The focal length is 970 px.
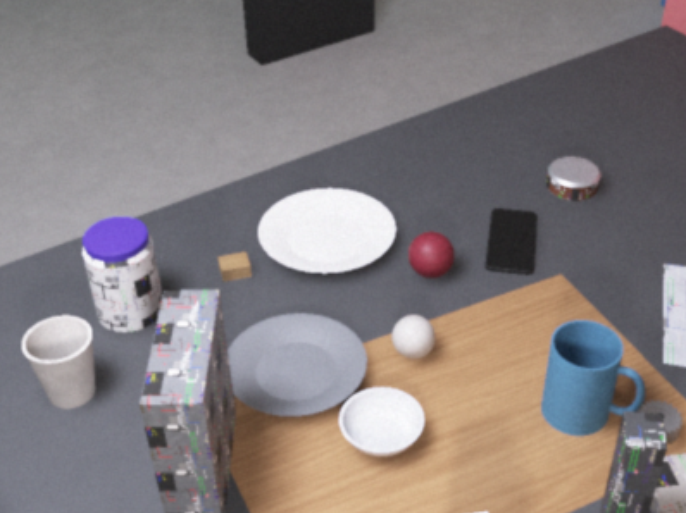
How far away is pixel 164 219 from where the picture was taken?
5.013 feet

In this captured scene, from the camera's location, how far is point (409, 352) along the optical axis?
4.102 feet

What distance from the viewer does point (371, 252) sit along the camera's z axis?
143.3 centimetres

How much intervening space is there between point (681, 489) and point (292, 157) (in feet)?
6.267

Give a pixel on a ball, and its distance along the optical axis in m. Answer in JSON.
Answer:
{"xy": [431, 255], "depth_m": 1.360}

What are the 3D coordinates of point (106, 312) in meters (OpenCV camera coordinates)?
(-0.313, 0.074, 1.311)

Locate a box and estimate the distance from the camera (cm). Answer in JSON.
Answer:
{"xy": [190, 410], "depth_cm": 96.2}

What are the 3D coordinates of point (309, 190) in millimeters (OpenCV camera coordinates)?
(-54, -107, 1581)

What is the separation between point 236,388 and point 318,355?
12.0 cm

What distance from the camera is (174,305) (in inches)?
41.92

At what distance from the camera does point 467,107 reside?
1774mm

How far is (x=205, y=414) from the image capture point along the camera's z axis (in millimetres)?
975

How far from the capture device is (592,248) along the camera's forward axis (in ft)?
4.754

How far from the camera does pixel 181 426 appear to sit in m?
0.977

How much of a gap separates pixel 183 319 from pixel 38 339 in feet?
0.878
